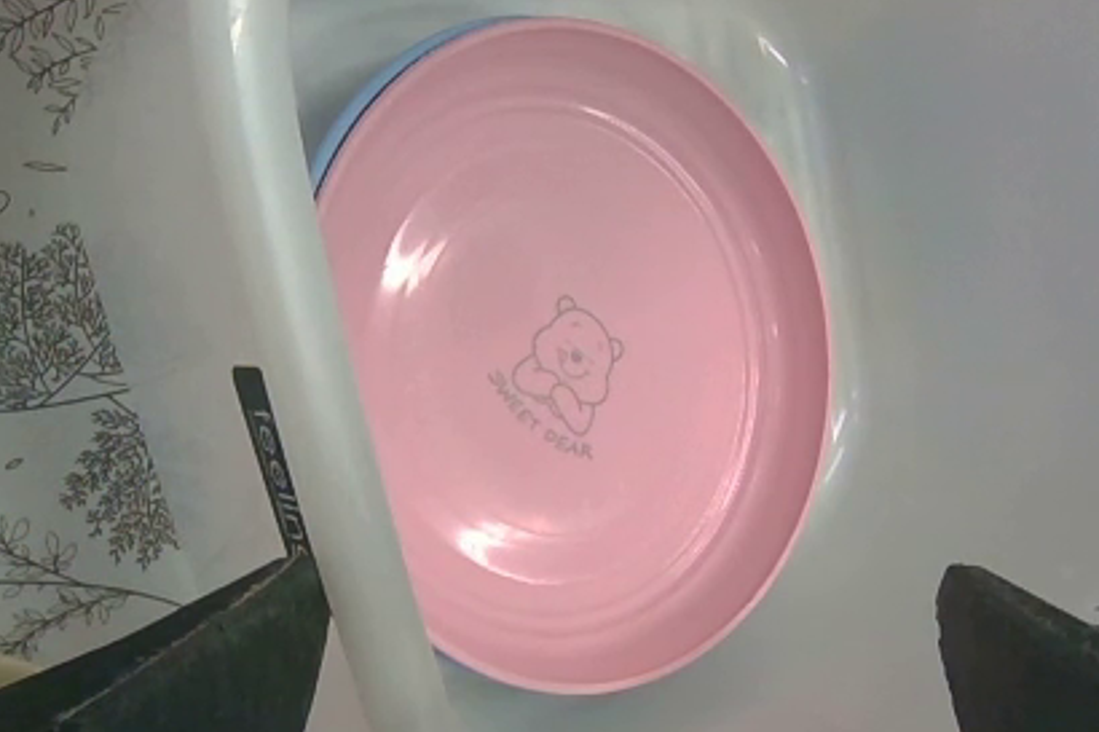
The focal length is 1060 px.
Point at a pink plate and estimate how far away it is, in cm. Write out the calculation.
Pixel: (572, 258)
Endpoints: (508, 26), (678, 666)
Span in pixels = sqrt((678 - 508)^2 + (666 - 26)^2) = 662 px
Actual span: about 20.0 cm
Distance = focal length * actual span / span in pixels = 1060 * 20.0 / 662 = 32.0 cm
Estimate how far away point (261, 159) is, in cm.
13.3
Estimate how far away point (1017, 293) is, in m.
0.404
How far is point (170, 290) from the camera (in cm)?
26.2
